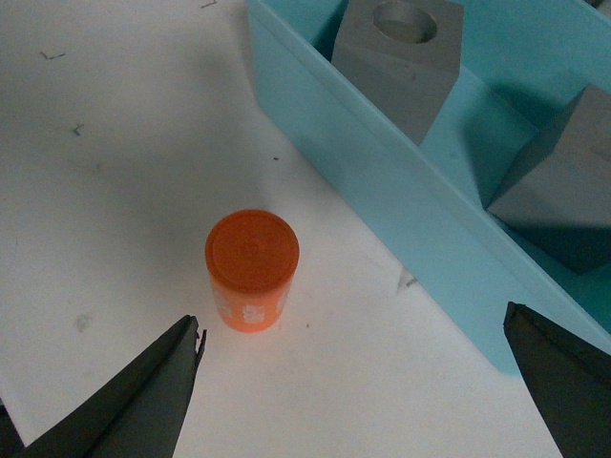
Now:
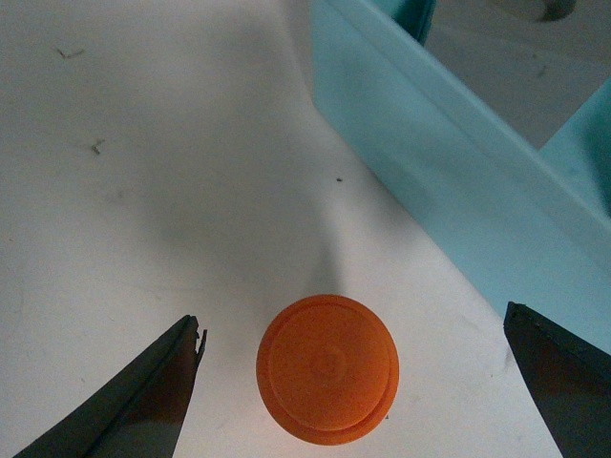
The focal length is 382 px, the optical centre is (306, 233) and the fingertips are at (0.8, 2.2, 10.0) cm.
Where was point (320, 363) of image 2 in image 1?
[247, 248]
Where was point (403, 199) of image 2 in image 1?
[324, 173]
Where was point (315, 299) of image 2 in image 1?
[247, 212]
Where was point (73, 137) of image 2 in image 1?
[57, 122]
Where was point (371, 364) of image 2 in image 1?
[281, 251]
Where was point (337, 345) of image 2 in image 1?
[259, 239]
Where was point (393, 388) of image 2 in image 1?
[294, 264]
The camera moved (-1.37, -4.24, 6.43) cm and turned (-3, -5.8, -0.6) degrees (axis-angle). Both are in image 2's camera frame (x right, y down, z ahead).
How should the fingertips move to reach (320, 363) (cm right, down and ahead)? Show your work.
Same point in image 1: (247, 248)
Lens distortion: small
Without the rotation = (247, 248) rotated by (3, 5.8, 0.6) degrees = (286, 228)
Disparity in y = 228 - 363 = -135 px
Pixels from centre = 228 - 233 = -5 px
Depth = (focal length · move down - pixels from centre · move ahead) / disparity = (382 · (-4.24) - (-5) · 6.43) / (-135) = (-1619.68 - (-32.15)) / (-135) = -1587.53 / (-135) = 11.8 cm
Right of the camera = (x - centre x) · depth / focal length = (320 - 306) · 11.8 / 382 = 0.4 cm
Down from the camera = (y - centre y) · depth / focal length = (363 - 233) · 11.8 / 382 = 4.0 cm
From the fingertips = (right, down, depth) - fingertips = (0.4, 4.0, 11.8) - (0.8, 2.2, 10.0) = (-0.4, 1.8, 1.8) cm
Is that point where the fingertips would close? no
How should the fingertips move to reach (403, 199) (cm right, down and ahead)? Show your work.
Same point in image 1: (324, 173)
Lens distortion: small
Without the rotation = (324, 173) rotated by (3, 5.8, 0.6) degrees = (364, 152)
Disparity in y = 152 - 199 = -47 px
Pixels from centre = 152 - 233 = -81 px
Depth = (focal length · move down - pixels from centre · move ahead) / disparity = (382 · (-4.24) - (-81) · 6.43) / (-47) = (-1619.68 - (-520.83)) / (-47) = -1098.85 / (-47) = 23.4 cm
Right of the camera = (x - centre x) · depth / focal length = (403 - 306) · 23.4 / 382 = 5.9 cm
Down from the camera = (y - centre y) · depth / focal length = (199 - 233) · 23.4 / 382 = -2.1 cm
From the fingertips = (right, down, depth) - fingertips = (5.9, -2.1, 23.4) - (0.8, 2.2, 10.0) = (5.1, -4.3, 13.4) cm
Is that point where the fingertips would close? no
